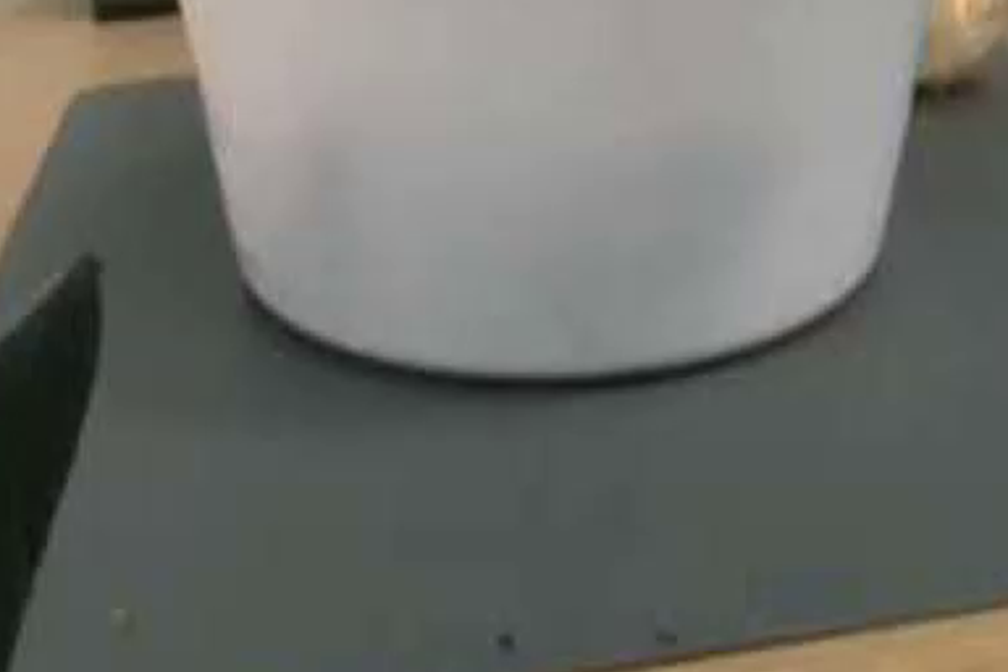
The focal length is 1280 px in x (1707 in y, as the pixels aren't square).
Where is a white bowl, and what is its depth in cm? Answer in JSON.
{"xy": [552, 51], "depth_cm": 26.6}
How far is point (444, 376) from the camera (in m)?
0.314
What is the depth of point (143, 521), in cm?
26.7
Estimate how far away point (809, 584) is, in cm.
23.9
